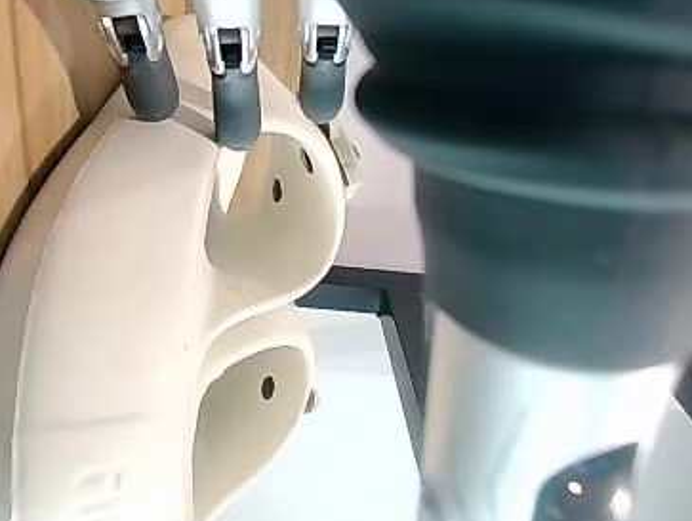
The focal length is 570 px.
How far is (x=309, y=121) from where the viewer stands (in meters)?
0.16

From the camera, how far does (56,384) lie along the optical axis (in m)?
0.09

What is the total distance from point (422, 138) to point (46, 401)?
70mm

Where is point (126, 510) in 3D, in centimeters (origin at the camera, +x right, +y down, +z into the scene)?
(-3.8, 4.3, 9.7)

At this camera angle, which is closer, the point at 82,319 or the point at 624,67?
the point at 624,67

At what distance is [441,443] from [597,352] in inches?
1.01

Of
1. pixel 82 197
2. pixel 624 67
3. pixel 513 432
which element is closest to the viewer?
pixel 624 67

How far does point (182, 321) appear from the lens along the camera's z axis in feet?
0.34

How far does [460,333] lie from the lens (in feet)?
0.24

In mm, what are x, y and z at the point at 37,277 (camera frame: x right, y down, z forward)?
(-51, 3, 89)

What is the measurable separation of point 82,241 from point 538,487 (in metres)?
0.08

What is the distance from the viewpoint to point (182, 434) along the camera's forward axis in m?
0.10

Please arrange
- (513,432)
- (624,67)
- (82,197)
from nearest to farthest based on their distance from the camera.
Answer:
(624,67) < (513,432) < (82,197)

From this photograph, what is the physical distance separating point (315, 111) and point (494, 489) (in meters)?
0.11

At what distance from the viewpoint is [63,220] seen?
93 millimetres

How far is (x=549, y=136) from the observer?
5.7 centimetres

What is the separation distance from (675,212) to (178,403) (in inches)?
3.19

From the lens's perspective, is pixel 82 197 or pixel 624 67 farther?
pixel 82 197

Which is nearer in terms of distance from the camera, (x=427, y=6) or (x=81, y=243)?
(x=427, y=6)

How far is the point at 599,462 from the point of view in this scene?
0.264 feet

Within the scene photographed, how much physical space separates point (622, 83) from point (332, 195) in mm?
125

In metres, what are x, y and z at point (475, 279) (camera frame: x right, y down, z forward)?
(0.014, 0.002, 0.068)

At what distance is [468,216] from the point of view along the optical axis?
0.213 feet
